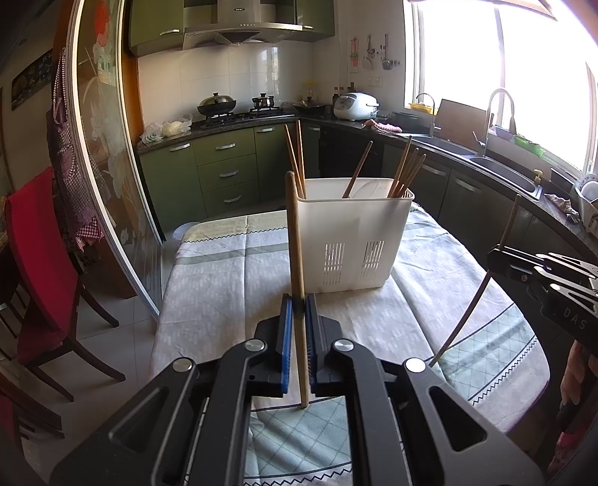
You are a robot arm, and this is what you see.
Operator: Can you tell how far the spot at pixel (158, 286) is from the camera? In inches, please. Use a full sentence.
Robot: The camera is separated from the spot at pixel (158, 286) by 46.1in.
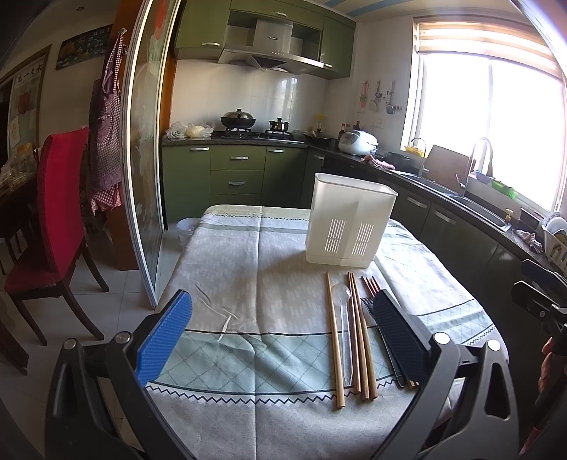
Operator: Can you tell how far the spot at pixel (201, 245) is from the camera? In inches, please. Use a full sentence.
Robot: The camera is separated from the spot at pixel (201, 245) by 16.4in.
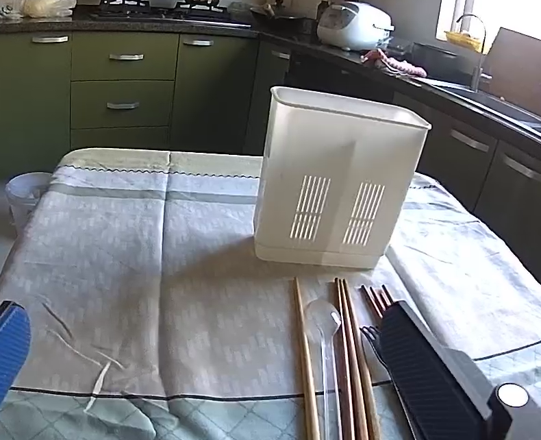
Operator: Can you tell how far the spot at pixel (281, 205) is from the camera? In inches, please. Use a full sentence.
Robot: The camera is separated from the spot at pixel (281, 205) by 15.2in.
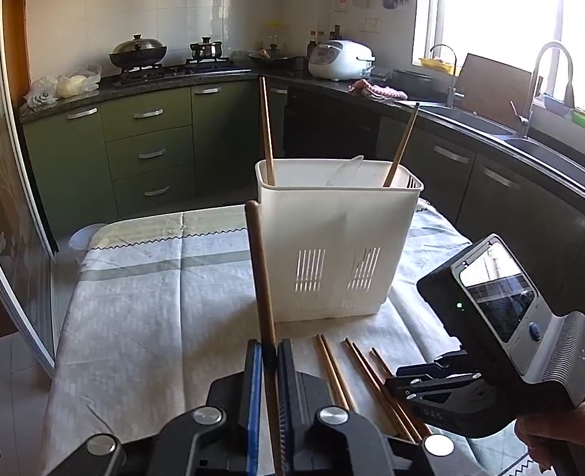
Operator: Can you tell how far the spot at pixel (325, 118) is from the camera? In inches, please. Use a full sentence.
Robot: The camera is separated from the spot at pixel (325, 118) by 55.7in.
